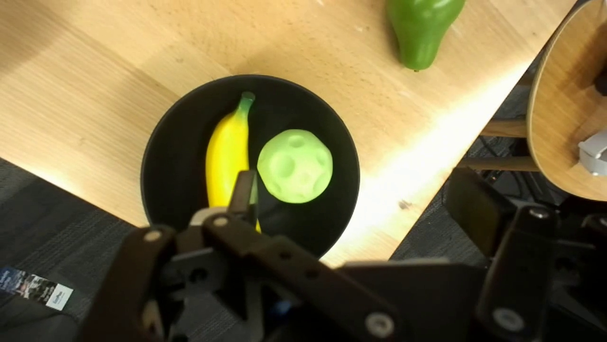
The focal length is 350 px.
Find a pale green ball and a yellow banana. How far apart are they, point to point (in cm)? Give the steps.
Pale green ball: pixel (296, 166), depth ~ 28.1 cm
Yellow banana: pixel (225, 151), depth ~ 29.5 cm
Offset in the image plane ~ 6.2 cm
Depth offset = 29.5 - 28.1 = 1.4 cm
Total distance = sqrt(offset in the image plane**2 + depth offset**2) = sqrt(6.2**2 + 1.4**2) = 6.4 cm
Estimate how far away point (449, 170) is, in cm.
38.9
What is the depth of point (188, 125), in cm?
28.0
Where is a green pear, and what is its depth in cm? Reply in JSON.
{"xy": [424, 28], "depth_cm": 29.9}
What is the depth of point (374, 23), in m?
0.334
